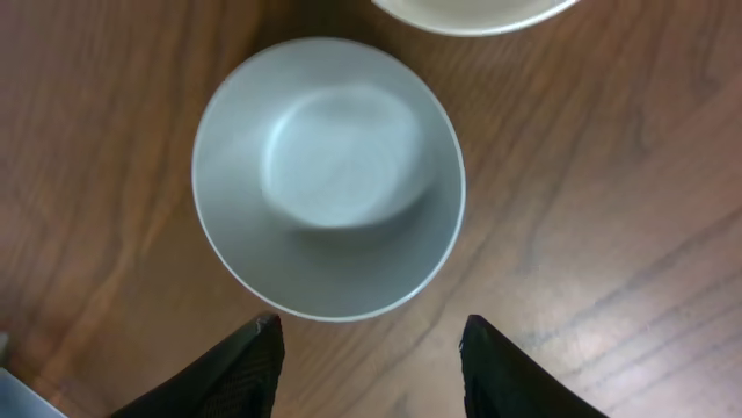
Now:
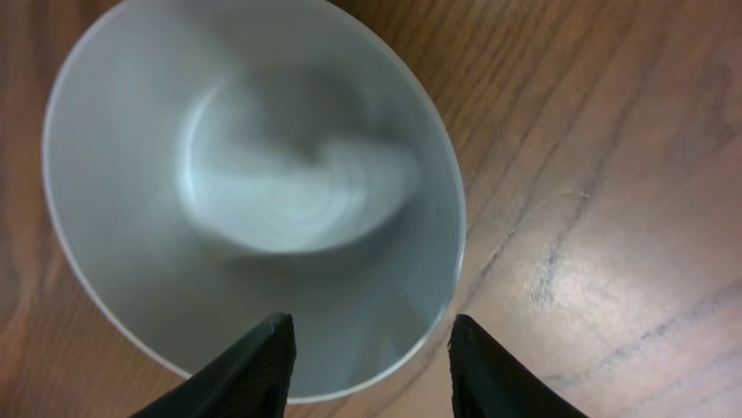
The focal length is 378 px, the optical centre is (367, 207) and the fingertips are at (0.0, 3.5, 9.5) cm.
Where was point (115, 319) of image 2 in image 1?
[218, 253]
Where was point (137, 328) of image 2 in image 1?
[231, 263]
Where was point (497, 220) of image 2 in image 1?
[489, 209]
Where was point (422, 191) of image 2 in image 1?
[437, 183]
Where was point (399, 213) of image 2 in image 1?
[419, 201]
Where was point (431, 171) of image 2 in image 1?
[444, 168]
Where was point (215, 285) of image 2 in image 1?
[279, 246]
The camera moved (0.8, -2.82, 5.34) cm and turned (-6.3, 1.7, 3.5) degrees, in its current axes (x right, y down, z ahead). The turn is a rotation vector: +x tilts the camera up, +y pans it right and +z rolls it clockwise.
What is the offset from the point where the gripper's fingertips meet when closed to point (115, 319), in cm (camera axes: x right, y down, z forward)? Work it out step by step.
Match in image 1: (218, 253)
Lens distortion: small
With the camera's turn undone = (218, 253) rotated by (6.3, -1.7, -3.5) degrees = (208, 221)
Disparity in y = 221 - 319 = -98 px
Pixels from centre = 221 - 207 = 14 px
Depth = (focal length * move down - pixels from centre * move ahead) / disparity = (378 * (-2.82) - 14 * 5.34) / (-98) = (-1065.96 - 74.76) / (-98) = -1140.72 / (-98) = 11.6 cm
Right of the camera ~ -7.9 cm
Down from the camera ~ 3.5 cm
Offset = (right, down, depth) - fingertips = (-7.9, 3.5, 11.6) - (0.0, 3.5, 9.5) = (-7.9, 0.0, 2.1) cm
Would closing now pinch that exact spot? no
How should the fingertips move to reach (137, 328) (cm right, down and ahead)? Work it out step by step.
Match in image 1: (231, 263)
Lens distortion: small
With the camera's turn undone = (231, 263) rotated by (6.3, -1.7, -3.5) degrees = (222, 230)
Disparity in y = 230 - 328 = -98 px
Pixels from centre = 230 - 207 = 23 px
Depth = (focal length * move down - pixels from centre * move ahead) / disparity = (378 * (-2.82) - 23 * 5.34) / (-98) = (-1065.96 - 122.82) / (-98) = -1188.78 / (-98) = 12.1 cm
Right of the camera = (x - centre x) * depth / focal length = (137 - 367) * 12.1 / 378 = -7.4 cm
Down from the camera = (y - centre y) * depth / focal length = (328 - 207) * 12.1 / 378 = 3.9 cm
Offset = (right, down, depth) - fingertips = (-7.4, 3.9, 12.1) - (0.0, 3.5, 9.5) = (-7.4, 0.4, 2.6) cm
Would closing now pinch that exact spot? no
